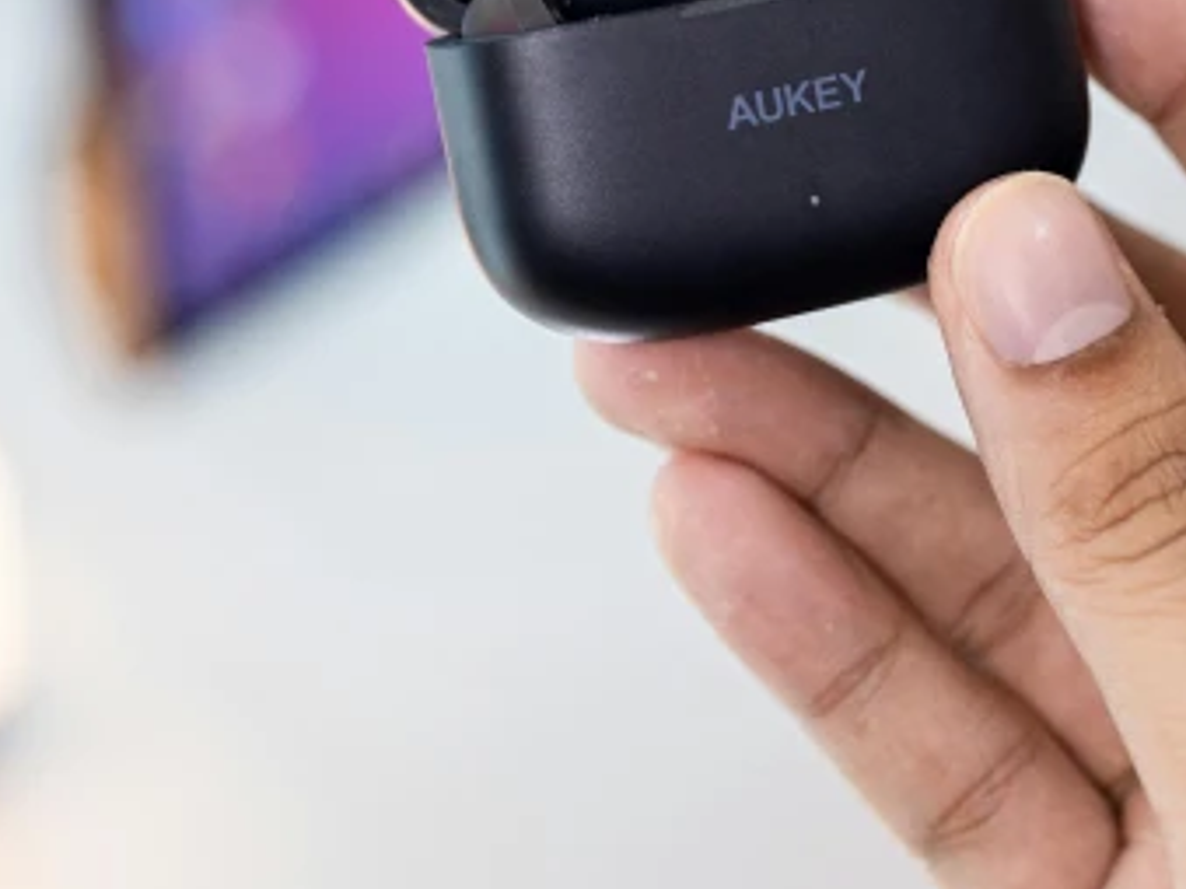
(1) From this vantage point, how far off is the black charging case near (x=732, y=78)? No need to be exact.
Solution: 39 cm
